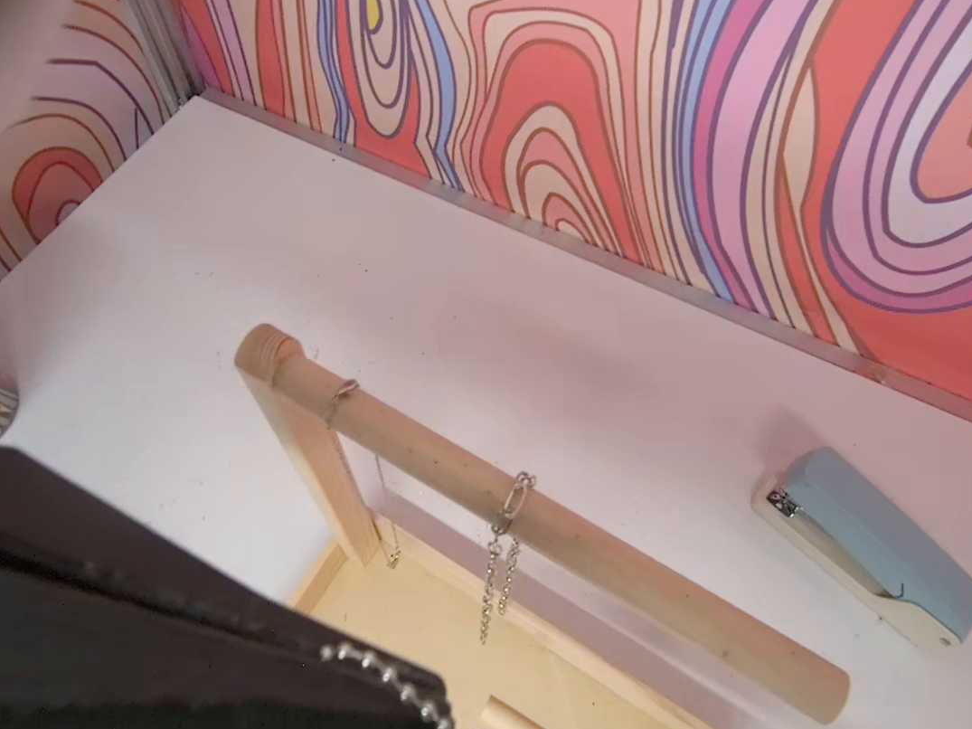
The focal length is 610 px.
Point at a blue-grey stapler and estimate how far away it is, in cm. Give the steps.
Pixel: (822, 504)
Edges: (843, 583), (902, 513)
Size in the image = sqrt((902 - 843)**2 + (583 - 513)**2) = 92 px
Actual size ~ 6.2 cm
Depth = focal length * actual size / size in the image = 610 * 6.2 / 92 = 41.1 cm
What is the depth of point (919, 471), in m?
0.49
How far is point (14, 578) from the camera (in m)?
0.07
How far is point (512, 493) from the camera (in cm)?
21.5
